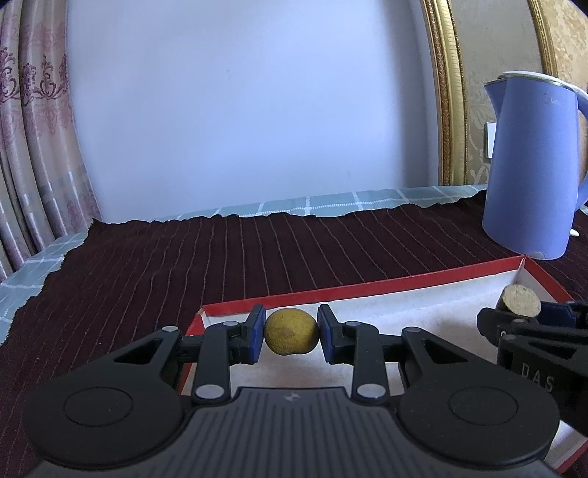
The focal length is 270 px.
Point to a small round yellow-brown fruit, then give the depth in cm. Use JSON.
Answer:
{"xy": [291, 332], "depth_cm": 12.7}

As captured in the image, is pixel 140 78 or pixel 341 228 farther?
pixel 140 78

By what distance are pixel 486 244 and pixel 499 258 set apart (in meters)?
0.033

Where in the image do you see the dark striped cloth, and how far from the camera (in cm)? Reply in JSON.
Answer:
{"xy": [184, 265], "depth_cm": 35.0}

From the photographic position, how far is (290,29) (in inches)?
22.03

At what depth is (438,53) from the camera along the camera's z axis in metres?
0.437

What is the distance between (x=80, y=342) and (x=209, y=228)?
0.281m

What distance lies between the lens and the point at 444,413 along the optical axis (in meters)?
0.047

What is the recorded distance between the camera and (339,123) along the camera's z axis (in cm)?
66.7

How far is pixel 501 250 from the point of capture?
278mm

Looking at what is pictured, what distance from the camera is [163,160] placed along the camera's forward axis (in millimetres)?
789

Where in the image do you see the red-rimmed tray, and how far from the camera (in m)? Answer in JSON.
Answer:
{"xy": [404, 284], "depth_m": 0.210}

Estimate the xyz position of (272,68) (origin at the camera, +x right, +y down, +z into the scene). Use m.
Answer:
(-0.051, -0.467, 0.621)

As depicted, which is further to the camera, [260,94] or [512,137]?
[260,94]

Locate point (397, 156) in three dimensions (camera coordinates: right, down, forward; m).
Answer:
(0.287, -0.238, 0.679)

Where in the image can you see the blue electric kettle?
(529,166)

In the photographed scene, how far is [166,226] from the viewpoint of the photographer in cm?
49.0

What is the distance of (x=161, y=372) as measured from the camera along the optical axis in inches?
2.56

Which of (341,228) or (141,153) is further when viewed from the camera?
(141,153)

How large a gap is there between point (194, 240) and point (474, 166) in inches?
25.62

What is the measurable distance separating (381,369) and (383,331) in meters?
0.148
